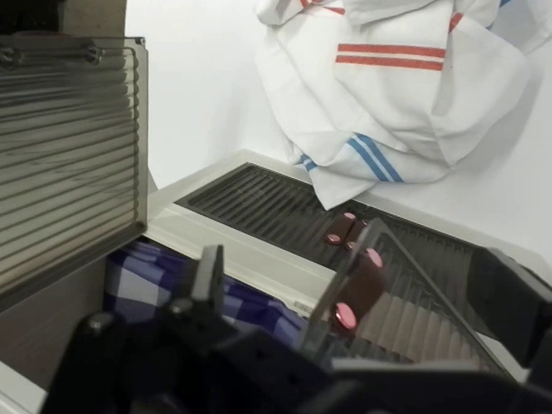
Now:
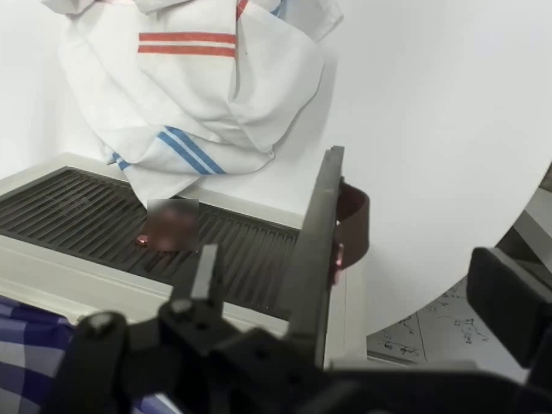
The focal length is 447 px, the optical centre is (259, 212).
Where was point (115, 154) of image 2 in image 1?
[304, 156]
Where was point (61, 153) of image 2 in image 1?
[240, 150]
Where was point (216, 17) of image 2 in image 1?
[427, 32]
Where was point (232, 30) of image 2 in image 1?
[443, 44]
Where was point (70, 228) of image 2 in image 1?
[266, 220]
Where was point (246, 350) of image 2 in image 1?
on the gripper
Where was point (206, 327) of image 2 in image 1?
on the gripper
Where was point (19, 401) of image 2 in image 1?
hidden
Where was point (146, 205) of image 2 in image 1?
[326, 206]
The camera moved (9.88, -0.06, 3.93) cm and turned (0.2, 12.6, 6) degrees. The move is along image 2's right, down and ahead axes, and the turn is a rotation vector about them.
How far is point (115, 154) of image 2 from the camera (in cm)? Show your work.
In image 1: (304, 156)
Lens distortion: small
Without the rotation = (304, 156) rotated by (-0.2, -12.6, -6) degrees = (199, 158)
Parallax in x = 199 - 115 = 84 px
Pixels from centre = 199 - 259 = -60 px
Depth = (focal length * move right - pixels from centre * move ahead) / parallax = (447 * 9.88 - (-60) * 3.93) / 84 = (4416.36 - (-235.8)) / 84 = 4652.16 / 84 = 55.4 cm
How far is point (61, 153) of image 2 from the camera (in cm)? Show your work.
In image 1: (240, 150)
Lens distortion: small
Without the rotation = (240, 150) rotated by (-0.2, -12.6, -6) degrees = (133, 157)
Parallax in x = 133 - 61 = 72 px
Pixels from centre = 133 - 259 = -126 px
Depth = (focal length * move right - pixels from centre * move ahead) / parallax = (447 * 9.88 - (-126) * 3.93) / 72 = (4416.36 - (-495.18)) / 72 = 4911.54 / 72 = 68.2 cm
